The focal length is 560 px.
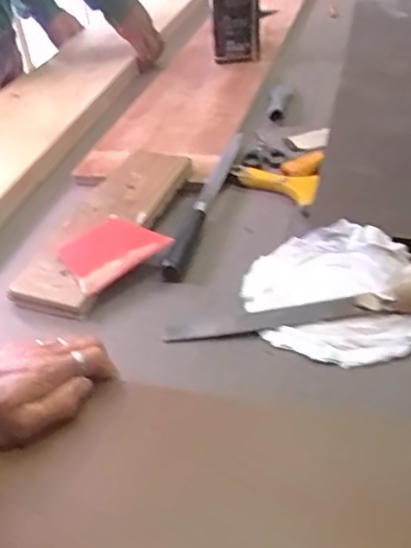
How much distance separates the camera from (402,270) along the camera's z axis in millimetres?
536

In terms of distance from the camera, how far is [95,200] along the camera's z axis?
2.274ft

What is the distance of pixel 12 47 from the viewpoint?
1180 millimetres

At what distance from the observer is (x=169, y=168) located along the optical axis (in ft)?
2.468

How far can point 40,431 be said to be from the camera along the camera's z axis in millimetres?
392

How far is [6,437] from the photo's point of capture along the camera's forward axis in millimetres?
387

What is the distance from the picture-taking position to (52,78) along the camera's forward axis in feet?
3.535

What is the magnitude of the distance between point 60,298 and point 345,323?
278 millimetres

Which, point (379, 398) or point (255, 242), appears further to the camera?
point (255, 242)

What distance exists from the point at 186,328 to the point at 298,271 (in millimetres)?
131

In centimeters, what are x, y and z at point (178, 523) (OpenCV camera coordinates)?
(-1.7, 16.1, 35.7)

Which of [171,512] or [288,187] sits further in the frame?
[288,187]

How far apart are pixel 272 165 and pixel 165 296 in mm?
291

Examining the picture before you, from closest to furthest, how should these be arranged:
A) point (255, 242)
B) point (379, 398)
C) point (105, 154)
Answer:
point (379, 398)
point (255, 242)
point (105, 154)

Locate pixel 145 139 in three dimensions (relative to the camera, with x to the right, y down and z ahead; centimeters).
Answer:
(-8.8, -19.6, 83.0)

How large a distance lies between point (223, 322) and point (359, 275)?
0.140m

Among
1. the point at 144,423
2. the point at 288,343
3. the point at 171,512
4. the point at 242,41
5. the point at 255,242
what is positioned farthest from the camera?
the point at 242,41

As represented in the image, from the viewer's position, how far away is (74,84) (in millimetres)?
1053

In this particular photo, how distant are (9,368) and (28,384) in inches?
0.87

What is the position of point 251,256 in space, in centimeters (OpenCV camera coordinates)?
(5.2, -1.9, 64.2)

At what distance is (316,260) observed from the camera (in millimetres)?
576

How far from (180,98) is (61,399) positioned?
71.1 centimetres

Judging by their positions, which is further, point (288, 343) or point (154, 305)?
point (154, 305)
